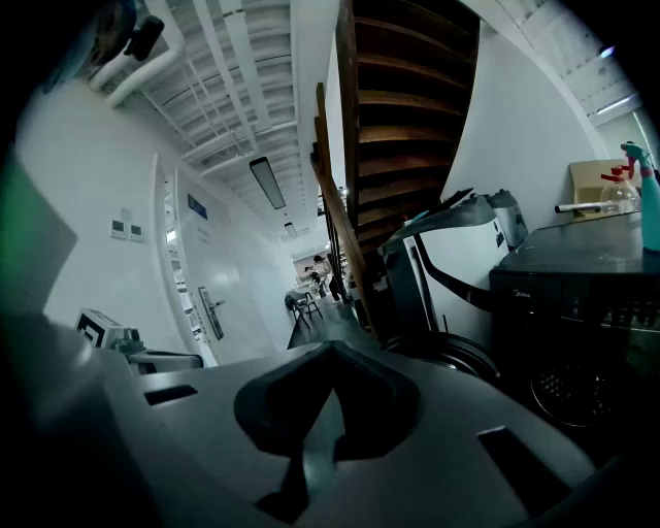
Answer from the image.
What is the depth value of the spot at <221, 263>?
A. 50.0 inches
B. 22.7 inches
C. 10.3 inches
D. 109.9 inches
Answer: A
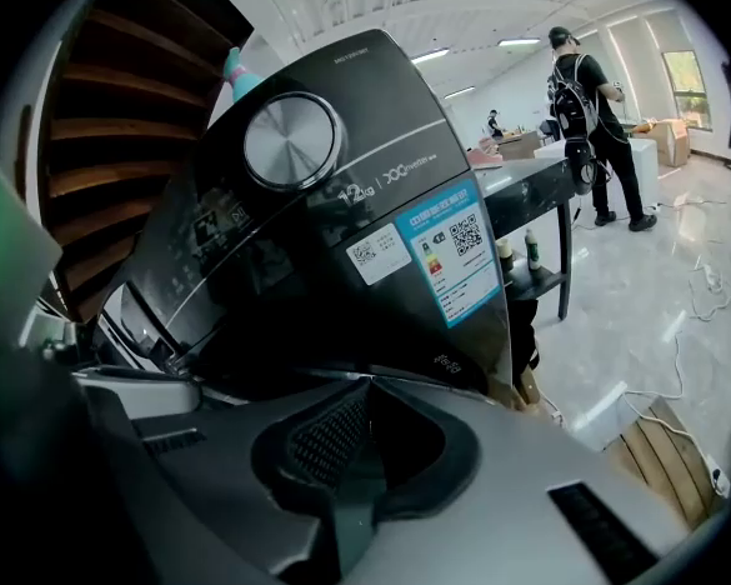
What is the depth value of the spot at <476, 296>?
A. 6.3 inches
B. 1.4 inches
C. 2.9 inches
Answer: A
